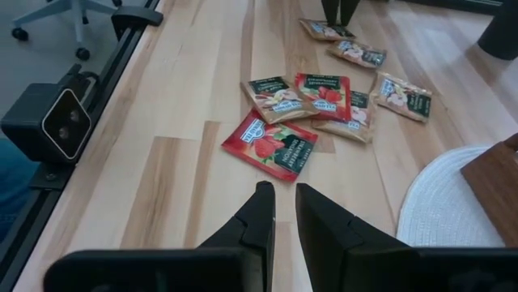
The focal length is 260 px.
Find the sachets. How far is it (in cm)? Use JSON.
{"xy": [278, 146], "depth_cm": 25.3}
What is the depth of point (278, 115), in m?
0.267
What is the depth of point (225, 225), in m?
0.069
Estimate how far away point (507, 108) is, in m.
0.352
